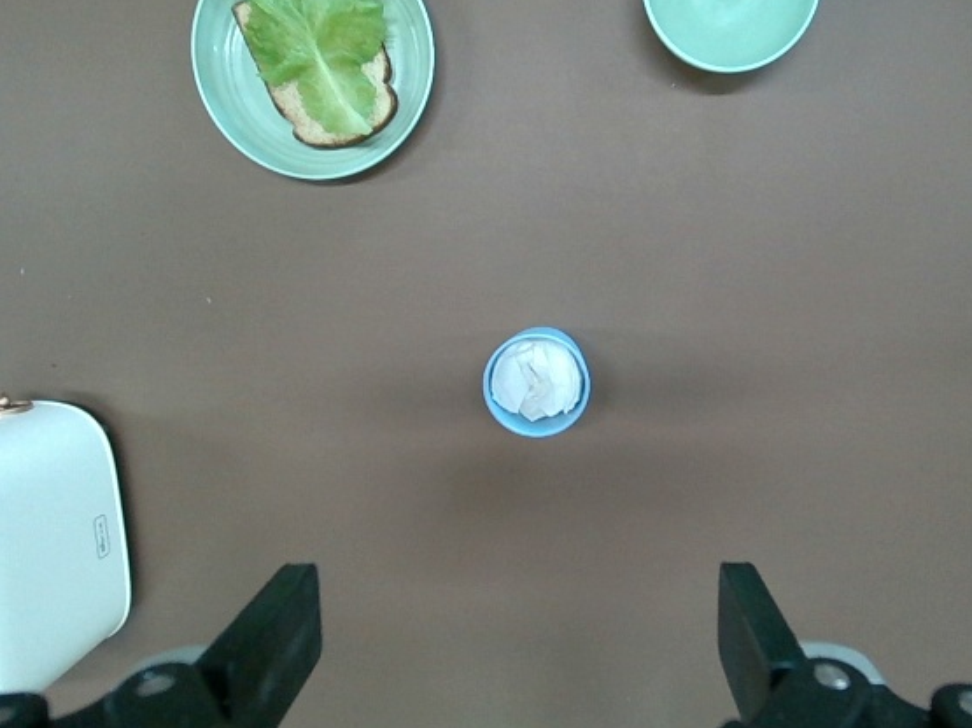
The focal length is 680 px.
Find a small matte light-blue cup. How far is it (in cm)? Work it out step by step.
Pixel: (545, 427)
Edge pixels: (499, 422), (576, 345)
Size in pixels = sqrt((576 - 499)**2 + (422 - 345)**2) = 109 px
Real size ~ 8.2 cm
Distance from the camera = focal length * real size / size in pixels = 680 * 8.2 / 109 = 51.2 cm
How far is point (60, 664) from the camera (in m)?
0.550
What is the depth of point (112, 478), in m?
0.618
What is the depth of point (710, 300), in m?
0.593
